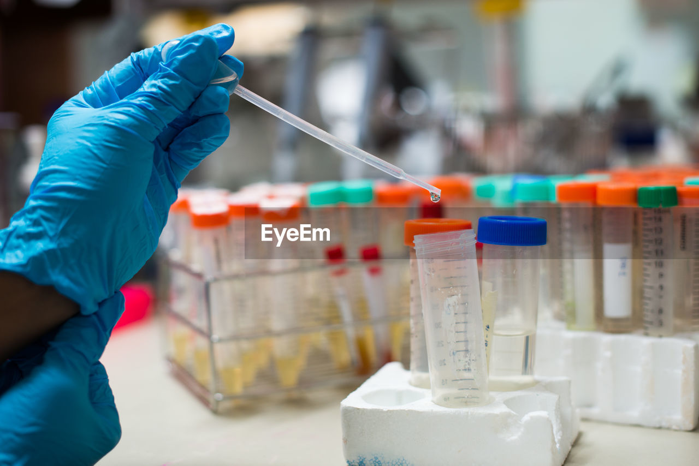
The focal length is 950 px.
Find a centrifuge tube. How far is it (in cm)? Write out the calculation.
Position in the image: (283, 291)
Endpoints: (279, 197), (289, 386)
Size in pixels = sqrt((289 - 279)^2 + (386 - 197)^2) = 189 px
Physical size: about 11.8 cm
Depth = focal length * physical size / size in pixels = 950 * 11.8 / 189 = 59.3 cm
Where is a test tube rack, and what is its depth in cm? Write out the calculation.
Position in the image: (258, 341)
Endpoints: (166, 338), (407, 329)
Size in pixels = sqrt((407 - 166)^2 + (338 - 329)^2) = 241 px
Physical size: about 15.3 cm
Depth = focal length * physical size / size in pixels = 950 * 15.3 / 241 = 60.3 cm
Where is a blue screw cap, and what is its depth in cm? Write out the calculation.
Position in the image: (511, 231)
Endpoints: (478, 229), (545, 232)
Size in pixels = sqrt((545 - 478)^2 + (232 - 229)^2) = 67 px
Physical size: about 3.4 cm
Depth = focal length * physical size / size in pixels = 950 * 3.4 / 67 = 48.2 cm
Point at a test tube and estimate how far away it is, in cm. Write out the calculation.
Position in the image: (217, 294)
Endpoints: (209, 199), (226, 393)
Size in pixels = sqrt((226 - 209)^2 + (393 - 199)^2) = 195 px
Physical size: about 11.9 cm
Depth = focal length * physical size / size in pixels = 950 * 11.9 / 195 = 58.0 cm
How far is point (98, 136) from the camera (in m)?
0.479
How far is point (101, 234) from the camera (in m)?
0.475
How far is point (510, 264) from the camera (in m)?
0.494
